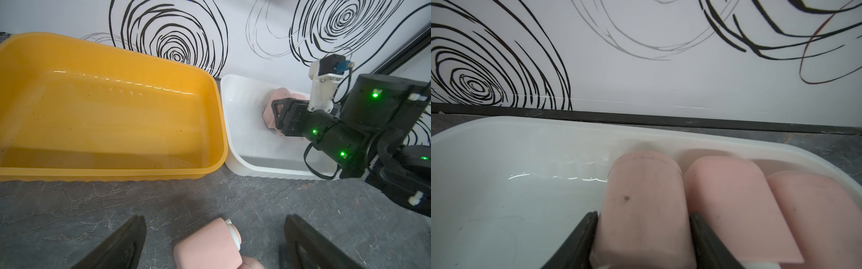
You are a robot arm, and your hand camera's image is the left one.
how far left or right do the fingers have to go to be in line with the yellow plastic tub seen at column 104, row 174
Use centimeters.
Left: 13.3 cm
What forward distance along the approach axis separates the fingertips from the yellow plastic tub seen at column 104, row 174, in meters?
0.081 m
